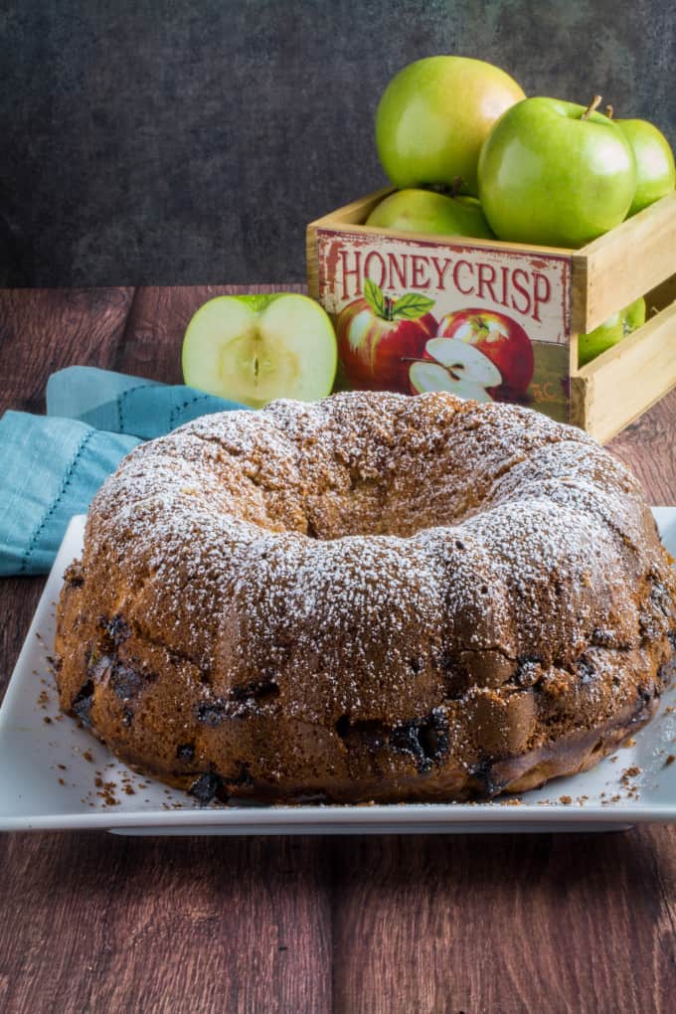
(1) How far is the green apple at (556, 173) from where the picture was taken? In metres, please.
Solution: 0.918 m
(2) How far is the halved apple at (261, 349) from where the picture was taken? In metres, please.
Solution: 0.996 m
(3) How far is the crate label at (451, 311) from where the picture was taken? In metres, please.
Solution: 0.952 m
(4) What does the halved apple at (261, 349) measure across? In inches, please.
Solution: 3.2 in
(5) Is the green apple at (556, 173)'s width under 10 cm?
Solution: yes
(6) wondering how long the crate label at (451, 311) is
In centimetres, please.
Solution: 13.1 cm
